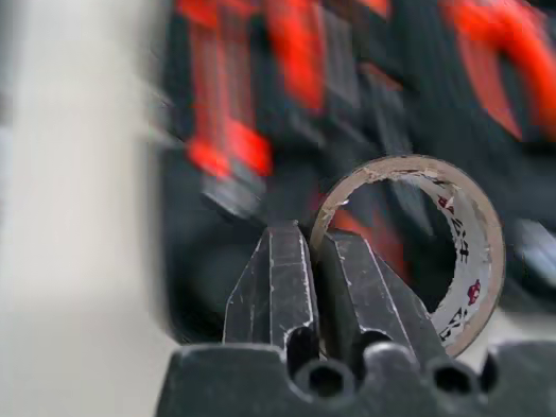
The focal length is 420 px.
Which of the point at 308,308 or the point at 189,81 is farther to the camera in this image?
the point at 189,81

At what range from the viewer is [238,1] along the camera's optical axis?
0.242m

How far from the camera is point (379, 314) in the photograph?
0.213 ft

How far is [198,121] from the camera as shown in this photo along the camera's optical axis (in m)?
0.216

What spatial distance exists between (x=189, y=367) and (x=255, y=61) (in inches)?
7.80

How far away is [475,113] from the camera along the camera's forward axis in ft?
0.676

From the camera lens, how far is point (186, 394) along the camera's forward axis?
53mm

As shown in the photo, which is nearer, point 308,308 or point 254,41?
point 308,308

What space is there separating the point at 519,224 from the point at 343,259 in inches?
5.61

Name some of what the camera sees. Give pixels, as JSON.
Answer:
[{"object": "small grey tape roll", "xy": [445, 248]}]

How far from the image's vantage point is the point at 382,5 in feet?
0.757

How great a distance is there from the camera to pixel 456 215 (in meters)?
0.115

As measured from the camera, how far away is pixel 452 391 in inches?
2.37

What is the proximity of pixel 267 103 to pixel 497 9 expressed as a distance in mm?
133

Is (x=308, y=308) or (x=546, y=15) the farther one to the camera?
(x=546, y=15)

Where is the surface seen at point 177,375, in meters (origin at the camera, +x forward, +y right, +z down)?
(0.055, -0.014, 0.022)

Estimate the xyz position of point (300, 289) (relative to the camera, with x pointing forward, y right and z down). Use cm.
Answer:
(6.9, 0.4, 1.3)

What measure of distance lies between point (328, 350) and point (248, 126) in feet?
0.511
